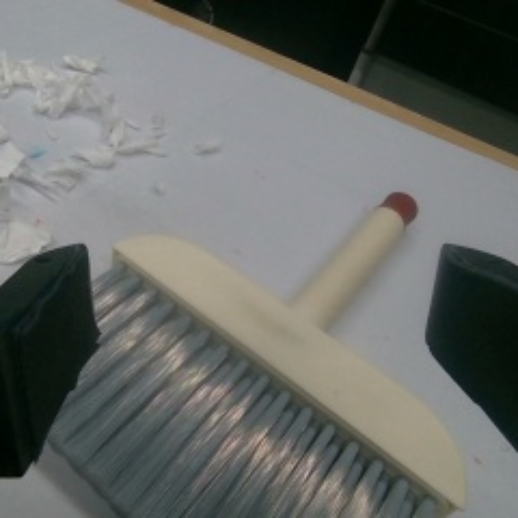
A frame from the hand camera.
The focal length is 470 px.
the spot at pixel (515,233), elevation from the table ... 0.0 cm
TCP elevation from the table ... 8.8 cm
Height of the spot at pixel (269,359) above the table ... 2.2 cm
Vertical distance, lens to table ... 16.7 cm
